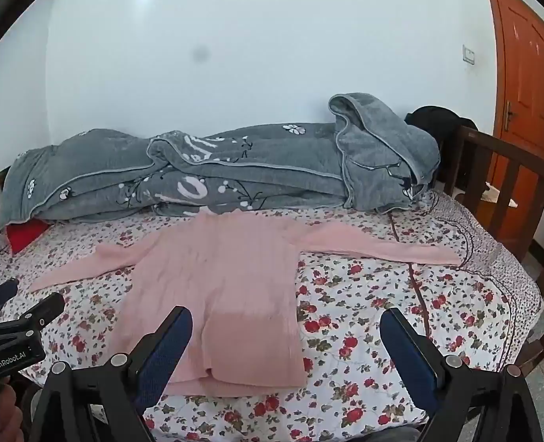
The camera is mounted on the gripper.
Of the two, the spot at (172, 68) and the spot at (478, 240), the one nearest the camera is the spot at (478, 240).
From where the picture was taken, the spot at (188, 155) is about 30.1 in away.
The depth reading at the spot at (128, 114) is 35.8 in.
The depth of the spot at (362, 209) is 27.6 in.
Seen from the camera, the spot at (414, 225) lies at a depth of 24.4 in.
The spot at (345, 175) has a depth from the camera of 27.0 in.
